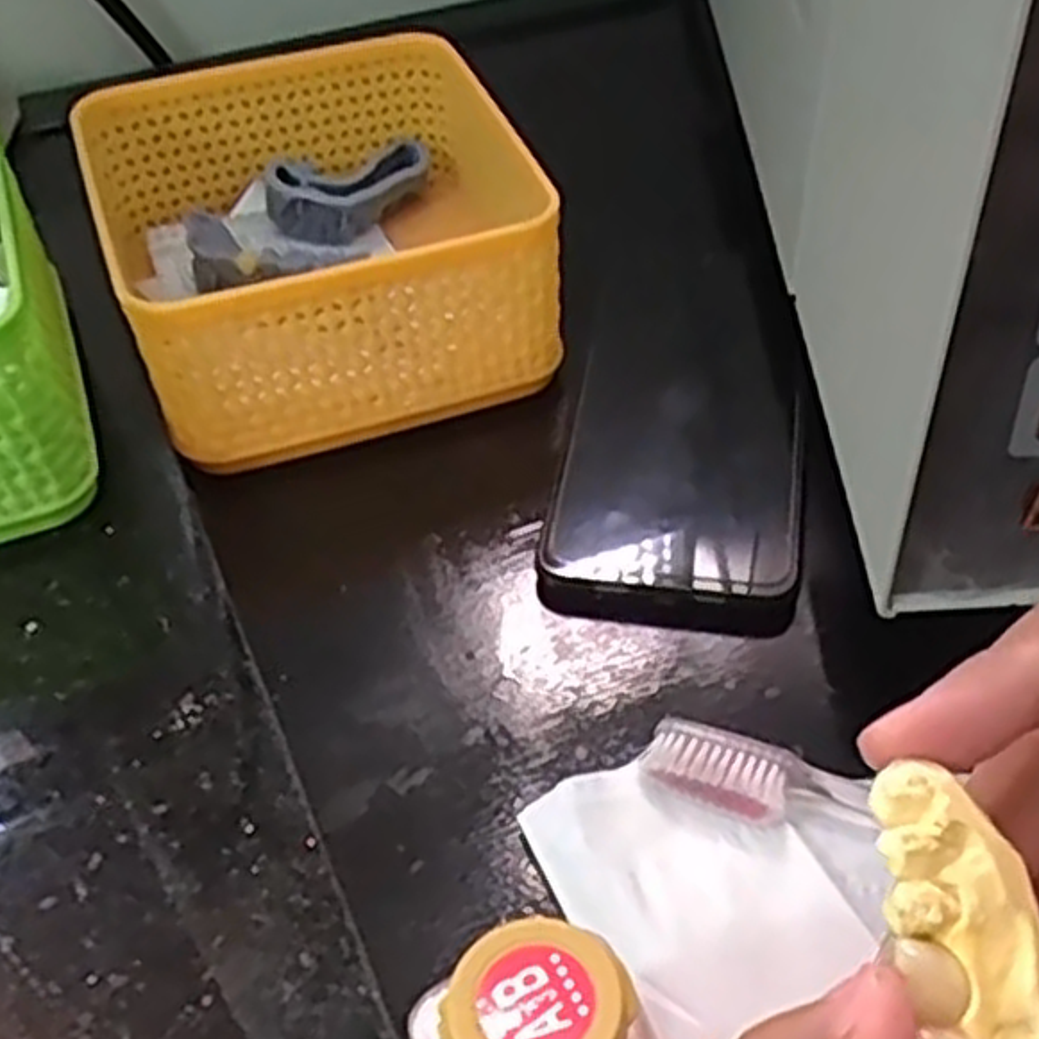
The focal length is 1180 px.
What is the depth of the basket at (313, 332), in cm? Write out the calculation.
Endpoints: (115, 295), (554, 187)
Physical span ≈ 15.0 cm
Span in the image = √((554 - 115)² + (295 - 187)²) = 452 px
Depth = focal length · physical span / span in the image = 1180 · 15.0 / 452 = 39.2 cm
